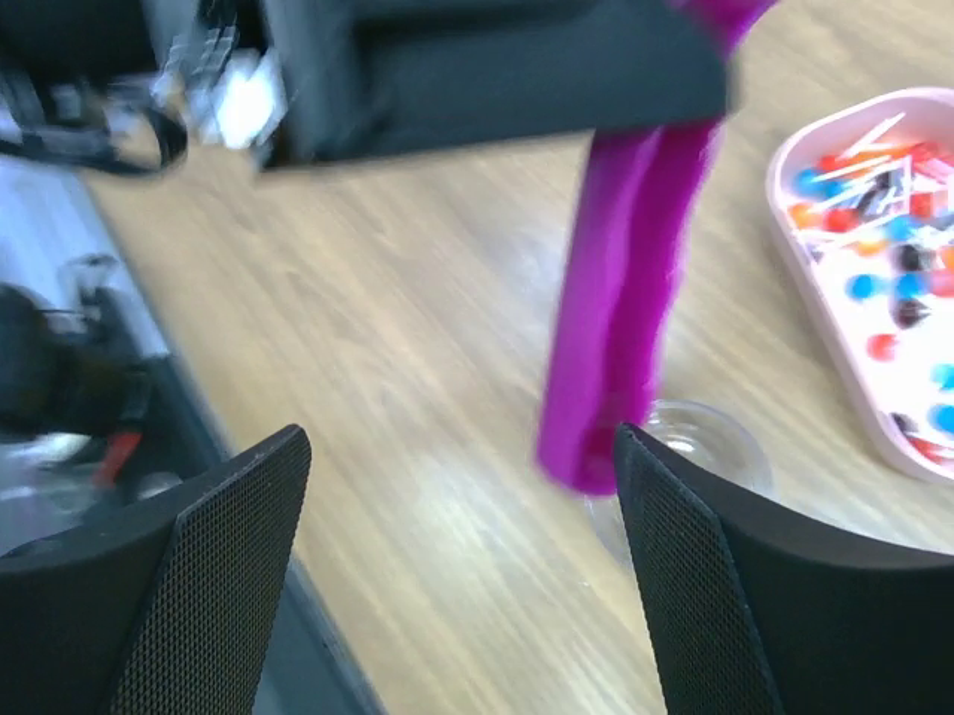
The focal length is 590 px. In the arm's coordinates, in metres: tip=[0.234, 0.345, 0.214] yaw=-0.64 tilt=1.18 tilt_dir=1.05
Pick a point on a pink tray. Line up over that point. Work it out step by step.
Pink tray: at (899, 386)
Spot straight below the gripper: (572, 490)
Offset right in the picture ≈ 0.170 m
Offset up in the picture ≈ 0.046 m
Picture right, in the arm's axes = (cos(yaw), sin(yaw)) = (cos(-0.64), sin(-0.64)) = (0.802, -0.597)
Picture up, in the arm's axes = (-sin(yaw), cos(yaw)) = (0.597, 0.802)
Move = offset right * picture right + offset up * picture up = 0.170 * (0.802, -0.597) + 0.046 * (0.597, 0.802) = (0.164, -0.065) m
Goal = tip + move = (0.234, 0.345) + (0.164, -0.065) = (0.398, 0.280) m
Distance to move = sqrt(0.164^2 + (-0.065)^2) = 0.176 m
Lined up before the move (within 0.02 m)? 0.176 >= 0.02, so no
